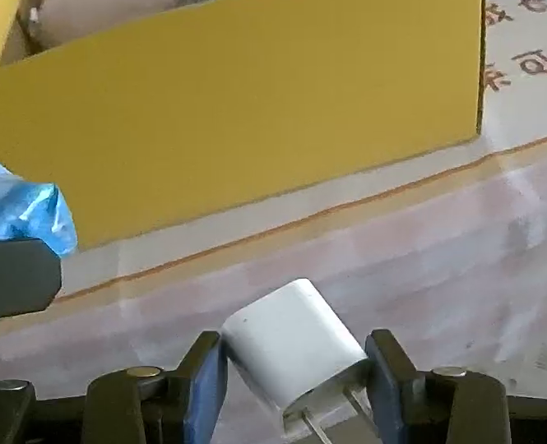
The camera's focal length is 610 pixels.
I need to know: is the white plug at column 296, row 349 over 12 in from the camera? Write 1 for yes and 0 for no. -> 0
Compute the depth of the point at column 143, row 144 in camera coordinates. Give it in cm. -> It's about 27.3 cm away.
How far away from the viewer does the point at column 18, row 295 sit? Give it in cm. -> The point at column 18, row 295 sits about 13.7 cm away.
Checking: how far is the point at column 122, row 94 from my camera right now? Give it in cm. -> Estimated at 25.1 cm.
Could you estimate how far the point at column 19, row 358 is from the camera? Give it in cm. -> It's 28.3 cm away.
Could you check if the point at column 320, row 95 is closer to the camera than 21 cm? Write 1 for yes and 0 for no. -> 0
